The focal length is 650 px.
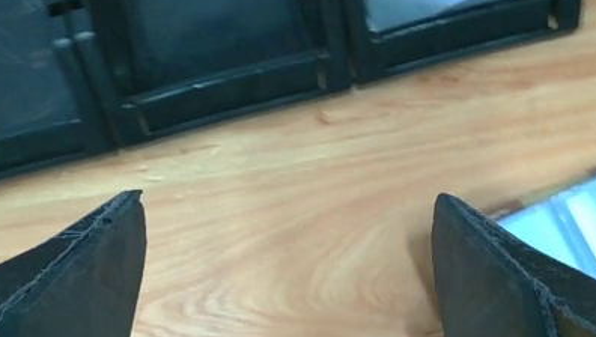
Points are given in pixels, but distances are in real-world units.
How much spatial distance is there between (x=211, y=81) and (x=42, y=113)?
10.5cm

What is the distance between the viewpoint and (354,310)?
330 mm

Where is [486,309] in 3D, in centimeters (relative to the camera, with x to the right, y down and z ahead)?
(3.1, 2.3, 10.8)

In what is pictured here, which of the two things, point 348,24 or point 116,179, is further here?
point 116,179

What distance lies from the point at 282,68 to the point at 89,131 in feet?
0.32

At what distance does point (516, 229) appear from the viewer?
0.33m

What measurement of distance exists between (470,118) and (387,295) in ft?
0.34

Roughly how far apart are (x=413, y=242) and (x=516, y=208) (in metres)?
0.06

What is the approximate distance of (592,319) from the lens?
81 millimetres

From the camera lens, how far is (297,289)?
332 millimetres

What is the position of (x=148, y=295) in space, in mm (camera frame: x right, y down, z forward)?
(-76, 64, 334)

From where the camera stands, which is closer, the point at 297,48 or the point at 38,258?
the point at 38,258

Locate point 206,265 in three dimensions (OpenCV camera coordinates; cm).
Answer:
(-4.7, 4.9, 33.6)

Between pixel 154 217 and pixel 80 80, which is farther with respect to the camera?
pixel 154 217

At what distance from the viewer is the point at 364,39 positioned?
0.31 m

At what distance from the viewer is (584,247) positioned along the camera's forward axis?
323 millimetres

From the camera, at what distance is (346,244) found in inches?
13.26

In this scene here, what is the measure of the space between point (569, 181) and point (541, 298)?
27.5 cm

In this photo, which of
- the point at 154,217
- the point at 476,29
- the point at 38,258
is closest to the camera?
the point at 38,258

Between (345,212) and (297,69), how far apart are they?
80 millimetres

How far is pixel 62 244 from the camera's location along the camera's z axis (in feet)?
0.36

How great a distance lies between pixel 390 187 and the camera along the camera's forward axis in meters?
0.34

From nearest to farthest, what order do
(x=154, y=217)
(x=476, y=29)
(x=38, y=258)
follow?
1. (x=38, y=258)
2. (x=476, y=29)
3. (x=154, y=217)
